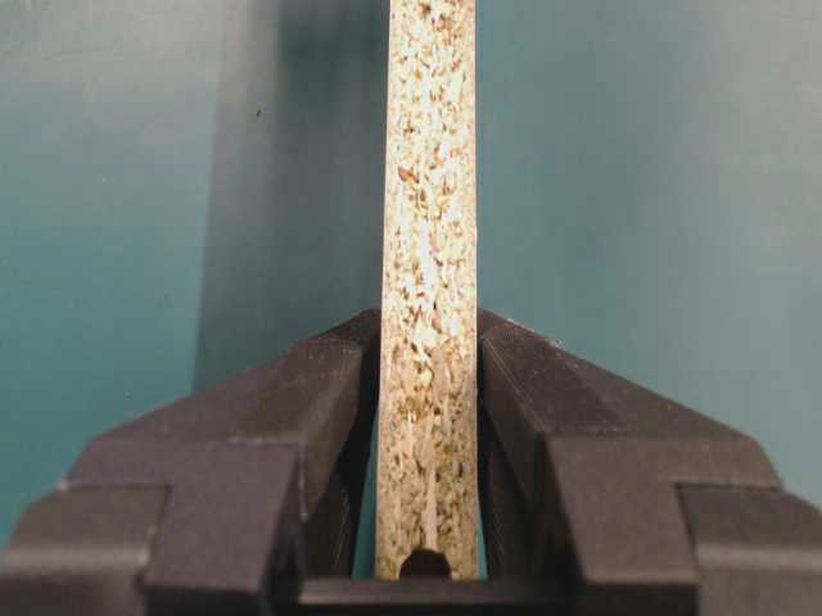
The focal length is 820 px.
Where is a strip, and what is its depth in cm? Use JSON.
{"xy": [428, 321], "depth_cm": 12.9}
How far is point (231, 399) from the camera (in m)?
0.084
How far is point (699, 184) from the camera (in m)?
0.187
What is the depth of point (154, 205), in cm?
18.5
